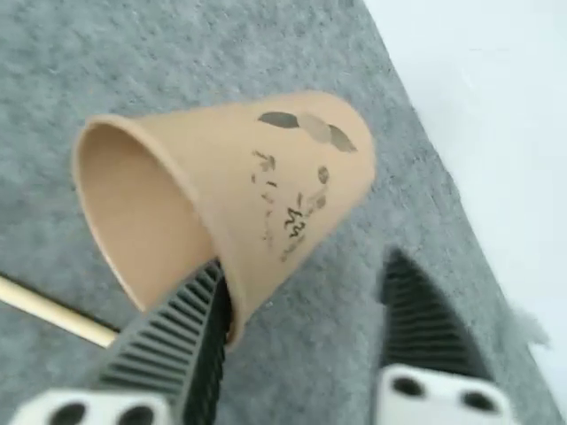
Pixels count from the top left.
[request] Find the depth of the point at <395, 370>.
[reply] About 79 millimetres.
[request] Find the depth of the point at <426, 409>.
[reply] About 71 millimetres.
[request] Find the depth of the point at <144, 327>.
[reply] About 94 millimetres.
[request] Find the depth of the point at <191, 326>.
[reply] About 96 millimetres.
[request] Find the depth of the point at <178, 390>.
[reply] About 79 millimetres.
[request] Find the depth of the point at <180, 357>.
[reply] About 87 millimetres.
